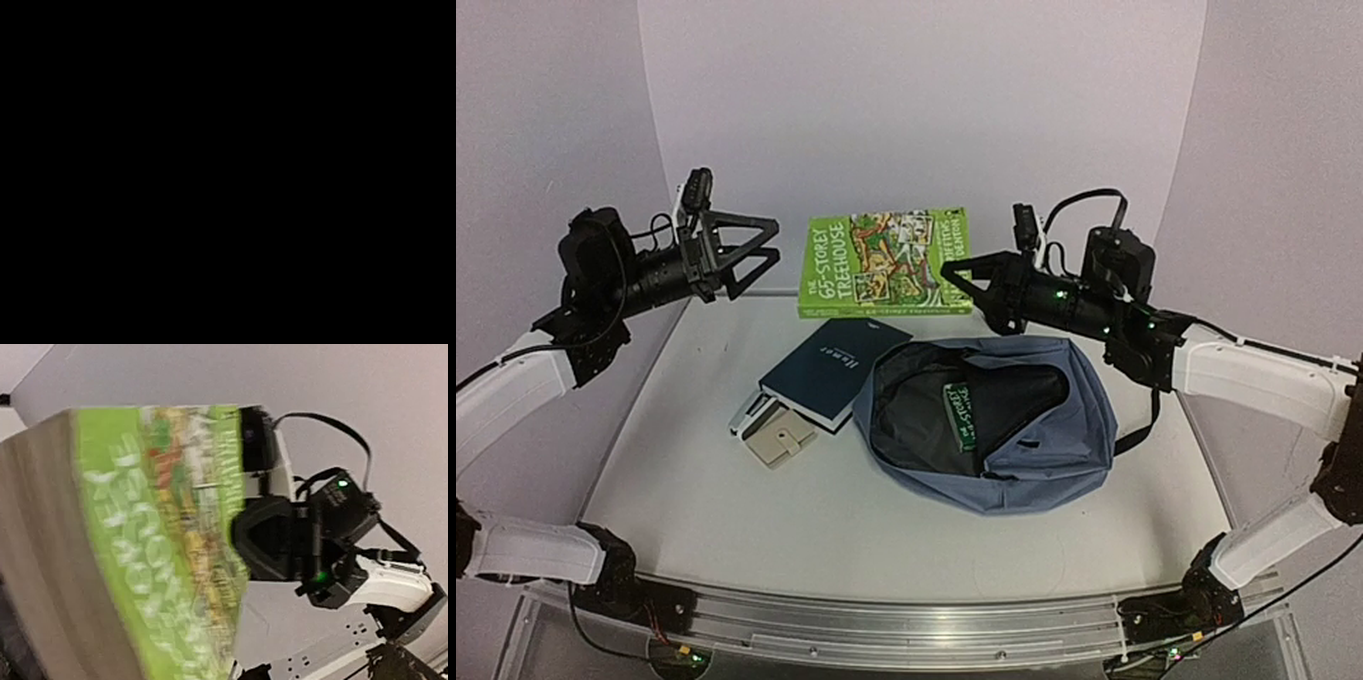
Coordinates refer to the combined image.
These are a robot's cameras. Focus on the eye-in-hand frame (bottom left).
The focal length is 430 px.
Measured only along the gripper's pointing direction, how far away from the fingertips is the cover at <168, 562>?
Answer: 2.1 in
